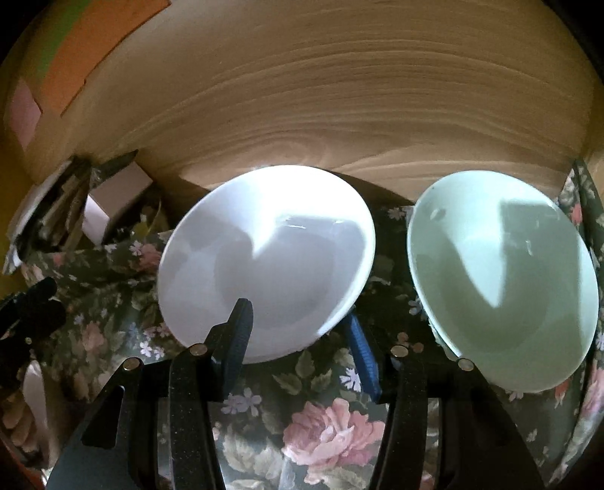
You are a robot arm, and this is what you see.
Of point (362, 82) and point (210, 229), the camera is farther from point (210, 229).
Depth-wise, of point (135, 417) and point (126, 131), the nearer is point (135, 417).
Between point (126, 131) and point (362, 82), the distance is eight inches.
